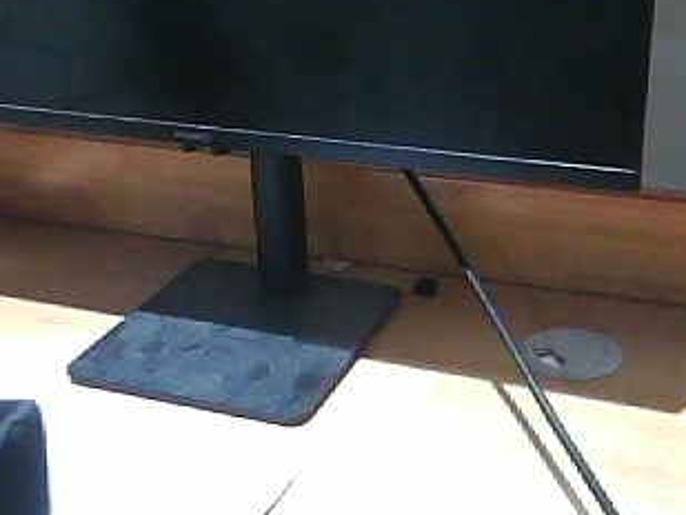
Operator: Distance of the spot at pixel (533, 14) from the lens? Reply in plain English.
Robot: About 56 centimeters.
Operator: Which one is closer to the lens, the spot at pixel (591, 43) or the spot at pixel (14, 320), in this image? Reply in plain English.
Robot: Pretty sure it's the spot at pixel (591, 43).
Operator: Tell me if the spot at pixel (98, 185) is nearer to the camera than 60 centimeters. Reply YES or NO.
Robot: NO.
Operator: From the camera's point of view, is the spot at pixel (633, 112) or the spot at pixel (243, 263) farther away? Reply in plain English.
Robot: I'd go with the spot at pixel (243, 263).
